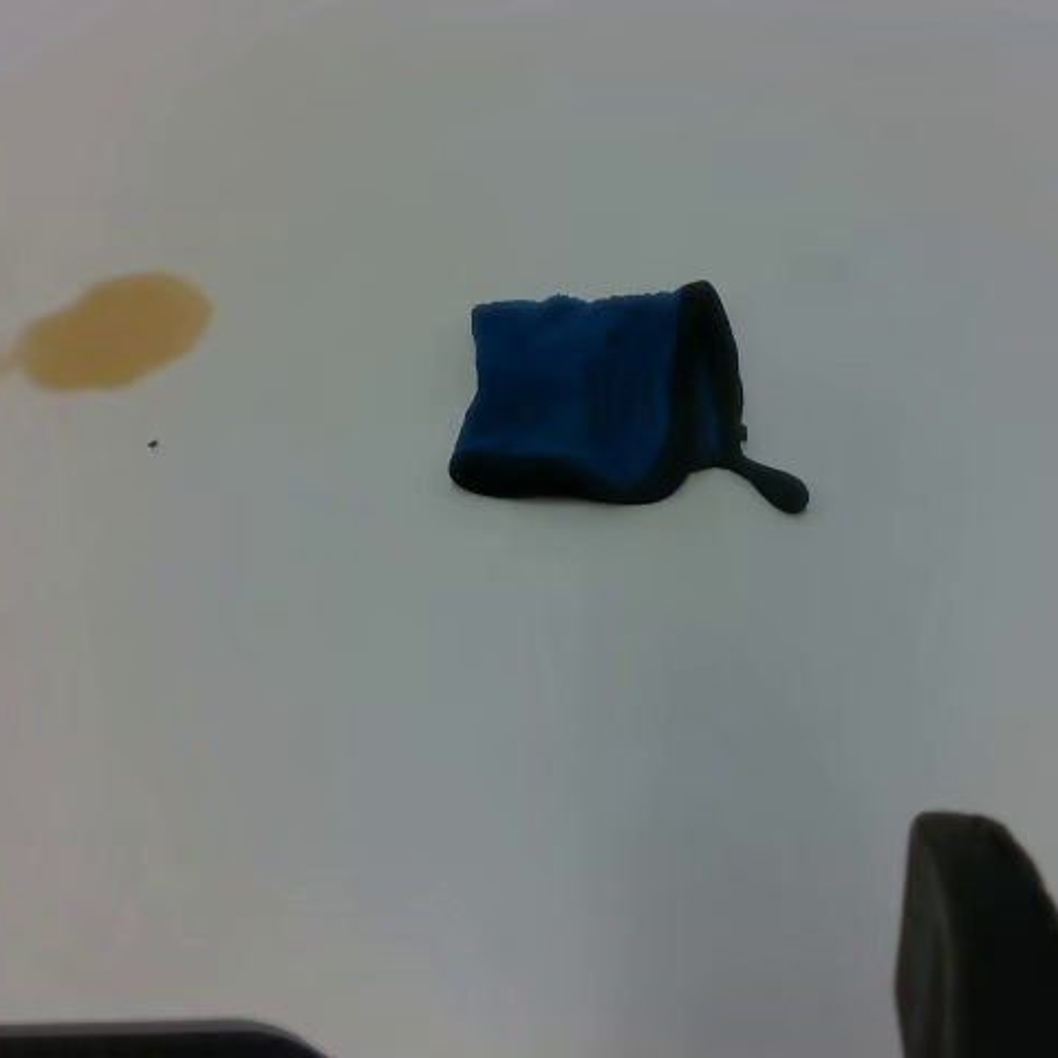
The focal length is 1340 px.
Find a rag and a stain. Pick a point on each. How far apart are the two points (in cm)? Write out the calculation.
Rag: pixel (594, 402), depth ~ 57.4 cm
Stain: pixel (104, 333), depth ~ 62.1 cm
Offset across the image ~ 22.7 cm
Depth offset = 62.1 - 57.4 = 4.7 cm
Straight-line distance = sqrt(offset across the image**2 + depth offset**2) = sqrt(22.7**2 + 4.7**2) = 23.2 cm
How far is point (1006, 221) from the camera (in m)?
0.648
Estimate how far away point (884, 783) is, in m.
0.492
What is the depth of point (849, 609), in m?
0.533
